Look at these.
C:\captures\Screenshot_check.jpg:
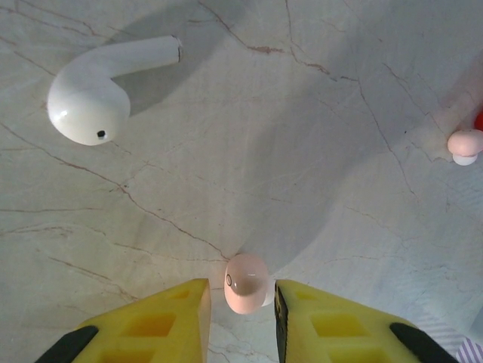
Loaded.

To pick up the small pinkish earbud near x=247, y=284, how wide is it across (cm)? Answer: 1.7cm
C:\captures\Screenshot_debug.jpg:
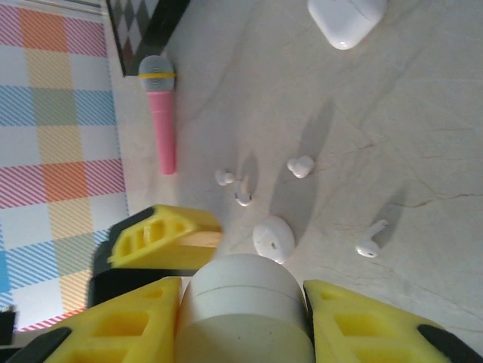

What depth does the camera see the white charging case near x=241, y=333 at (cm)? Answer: 6.8cm
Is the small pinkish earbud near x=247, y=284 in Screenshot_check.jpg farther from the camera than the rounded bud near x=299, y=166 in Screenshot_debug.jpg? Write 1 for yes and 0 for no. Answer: 0
